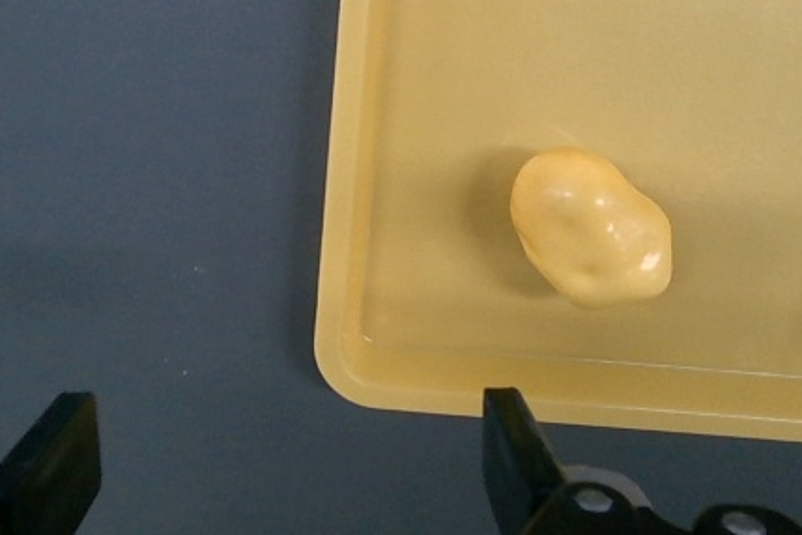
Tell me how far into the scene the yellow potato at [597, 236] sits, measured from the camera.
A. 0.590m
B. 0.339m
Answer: B
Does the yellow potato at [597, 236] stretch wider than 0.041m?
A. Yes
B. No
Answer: A
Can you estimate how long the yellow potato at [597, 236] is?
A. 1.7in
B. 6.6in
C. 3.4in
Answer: C
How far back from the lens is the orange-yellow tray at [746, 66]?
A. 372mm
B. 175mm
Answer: A
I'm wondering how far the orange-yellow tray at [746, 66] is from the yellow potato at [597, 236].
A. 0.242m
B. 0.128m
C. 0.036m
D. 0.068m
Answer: B
